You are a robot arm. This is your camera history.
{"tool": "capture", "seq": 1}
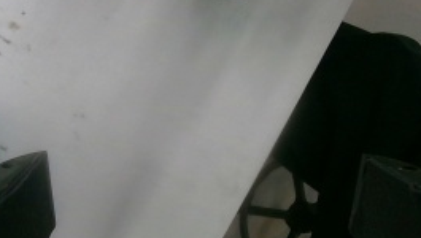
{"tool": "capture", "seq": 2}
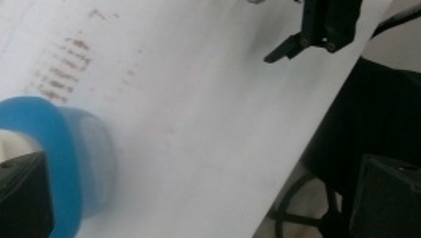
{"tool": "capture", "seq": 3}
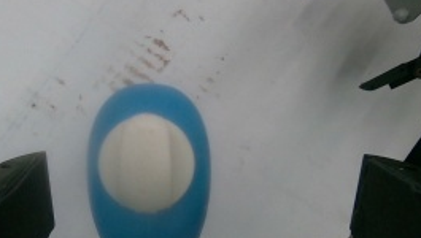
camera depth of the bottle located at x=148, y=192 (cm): 10.9
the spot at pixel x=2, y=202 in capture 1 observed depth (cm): 6.6
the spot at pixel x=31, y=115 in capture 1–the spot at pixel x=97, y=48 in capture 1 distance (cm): 5.8
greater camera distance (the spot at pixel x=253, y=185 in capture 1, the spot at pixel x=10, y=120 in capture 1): spot at pixel x=253, y=185 in capture 1
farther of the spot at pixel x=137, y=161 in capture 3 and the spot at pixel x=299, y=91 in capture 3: spot at pixel x=299, y=91 in capture 3
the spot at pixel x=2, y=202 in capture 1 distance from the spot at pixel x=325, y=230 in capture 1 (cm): 36.2
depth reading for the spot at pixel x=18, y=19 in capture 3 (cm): 28.9
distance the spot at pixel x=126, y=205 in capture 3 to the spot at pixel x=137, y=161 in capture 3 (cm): 1.7
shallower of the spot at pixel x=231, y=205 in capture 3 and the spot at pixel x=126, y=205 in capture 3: spot at pixel x=126, y=205 in capture 3
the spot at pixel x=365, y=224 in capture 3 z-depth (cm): 9.5
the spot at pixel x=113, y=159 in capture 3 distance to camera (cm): 10.8
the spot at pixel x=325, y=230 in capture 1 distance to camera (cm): 37.3
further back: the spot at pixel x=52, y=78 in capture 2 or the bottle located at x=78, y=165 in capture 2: spot at pixel x=52, y=78 in capture 2
